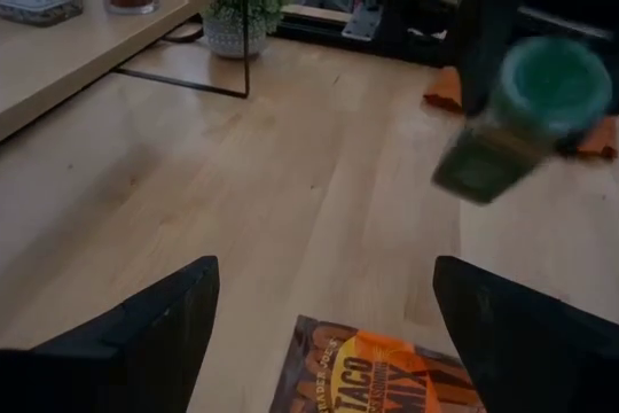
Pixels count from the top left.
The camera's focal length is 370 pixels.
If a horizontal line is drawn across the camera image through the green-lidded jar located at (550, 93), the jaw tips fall below it.
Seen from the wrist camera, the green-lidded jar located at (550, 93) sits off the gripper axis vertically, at 48 mm up.
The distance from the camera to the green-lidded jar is 161 mm.
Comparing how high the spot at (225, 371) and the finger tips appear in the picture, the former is lower.
